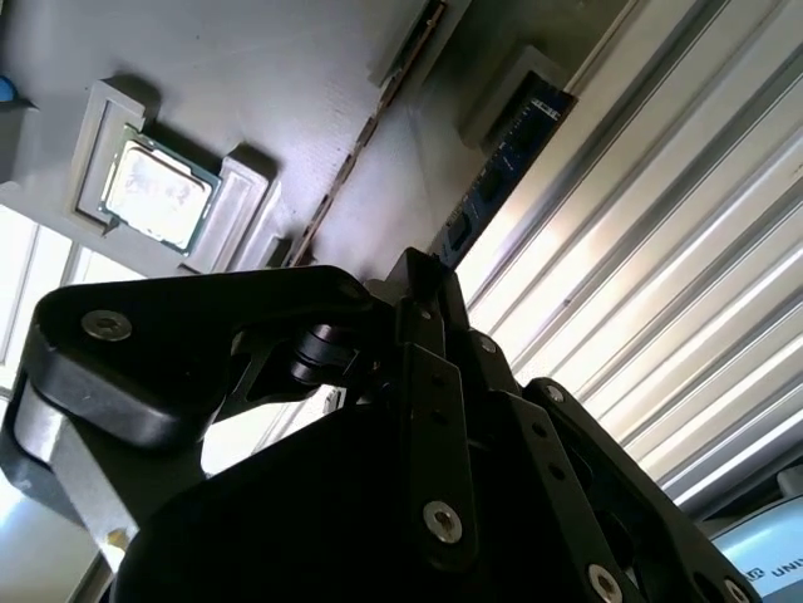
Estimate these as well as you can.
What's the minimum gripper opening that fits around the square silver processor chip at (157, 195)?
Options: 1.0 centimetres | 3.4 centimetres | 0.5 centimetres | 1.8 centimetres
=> 3.4 centimetres
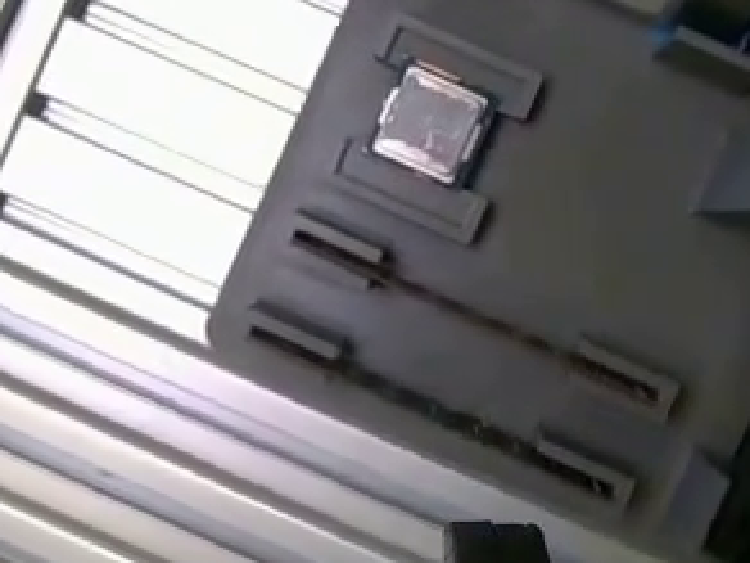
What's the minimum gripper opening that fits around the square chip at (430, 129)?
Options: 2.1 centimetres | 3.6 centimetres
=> 3.6 centimetres
